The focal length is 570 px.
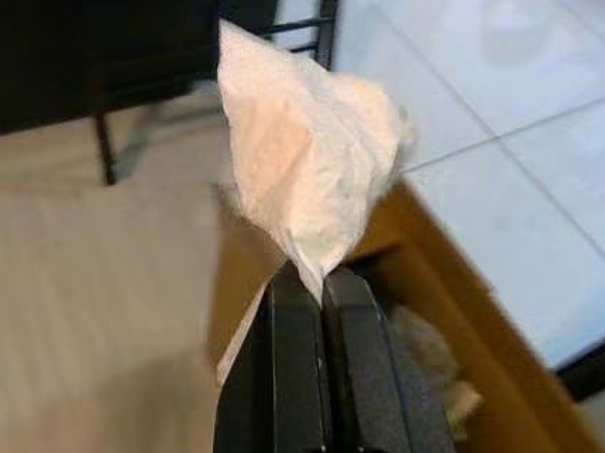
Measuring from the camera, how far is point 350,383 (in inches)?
2.82

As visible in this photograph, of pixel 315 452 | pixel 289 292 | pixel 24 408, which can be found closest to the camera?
pixel 315 452

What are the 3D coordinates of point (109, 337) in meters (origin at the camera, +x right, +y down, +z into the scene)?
(-0.277, 0.160, 0.810)

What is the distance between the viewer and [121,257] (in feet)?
2.860

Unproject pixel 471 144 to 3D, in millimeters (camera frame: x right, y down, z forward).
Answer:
(326, -159, 1132)

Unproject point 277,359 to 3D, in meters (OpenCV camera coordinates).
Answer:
(-0.003, 0.017, 0.074)

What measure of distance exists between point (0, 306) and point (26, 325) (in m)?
0.048

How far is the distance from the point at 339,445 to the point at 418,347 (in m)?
0.521

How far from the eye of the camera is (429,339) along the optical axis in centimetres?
56.9

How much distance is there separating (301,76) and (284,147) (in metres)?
0.020

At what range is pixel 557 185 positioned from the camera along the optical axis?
1.108 metres

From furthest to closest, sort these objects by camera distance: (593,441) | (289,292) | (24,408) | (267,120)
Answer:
(24,408) > (593,441) > (267,120) > (289,292)

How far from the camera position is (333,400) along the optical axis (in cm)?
7.2

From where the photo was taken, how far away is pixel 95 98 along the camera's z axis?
783 mm

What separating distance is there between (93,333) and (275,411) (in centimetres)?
81.0

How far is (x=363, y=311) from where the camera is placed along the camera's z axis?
8.4cm

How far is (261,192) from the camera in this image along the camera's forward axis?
0.362 feet

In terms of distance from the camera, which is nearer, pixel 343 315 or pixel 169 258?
pixel 343 315

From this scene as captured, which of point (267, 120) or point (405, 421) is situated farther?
point (267, 120)

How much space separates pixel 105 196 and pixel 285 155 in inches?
34.46

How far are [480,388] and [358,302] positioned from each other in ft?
1.652

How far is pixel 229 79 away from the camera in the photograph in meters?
0.124

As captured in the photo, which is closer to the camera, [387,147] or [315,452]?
[315,452]
